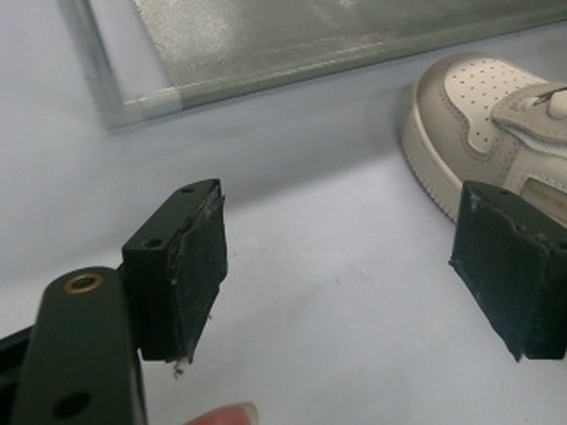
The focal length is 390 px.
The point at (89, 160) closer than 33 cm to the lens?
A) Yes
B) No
A)

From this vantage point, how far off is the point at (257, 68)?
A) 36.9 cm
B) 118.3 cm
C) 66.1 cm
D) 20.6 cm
D)

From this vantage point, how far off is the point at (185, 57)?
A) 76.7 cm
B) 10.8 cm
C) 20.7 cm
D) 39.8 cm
C)

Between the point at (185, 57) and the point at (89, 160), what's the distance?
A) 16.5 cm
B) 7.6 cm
B)

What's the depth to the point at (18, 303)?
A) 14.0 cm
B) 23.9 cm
A)

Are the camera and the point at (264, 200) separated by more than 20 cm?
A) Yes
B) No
B)

